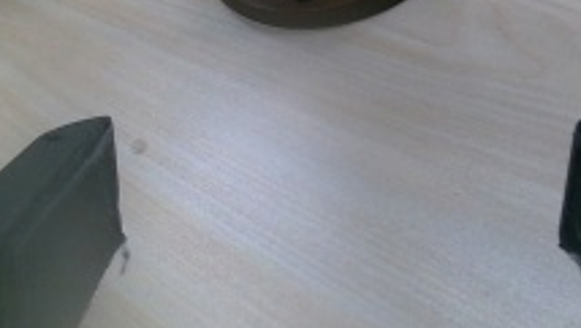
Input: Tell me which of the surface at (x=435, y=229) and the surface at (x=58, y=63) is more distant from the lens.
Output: The surface at (x=58, y=63).
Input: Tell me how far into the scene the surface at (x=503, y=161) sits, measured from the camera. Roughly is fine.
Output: Around 172 millimetres.
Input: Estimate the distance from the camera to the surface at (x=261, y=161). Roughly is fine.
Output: Around 194 millimetres.
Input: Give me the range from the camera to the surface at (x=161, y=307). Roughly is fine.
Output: Around 180 millimetres.
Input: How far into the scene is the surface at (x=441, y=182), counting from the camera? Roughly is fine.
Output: Around 174 millimetres.
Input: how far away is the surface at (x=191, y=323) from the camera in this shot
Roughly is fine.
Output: Around 175 millimetres.
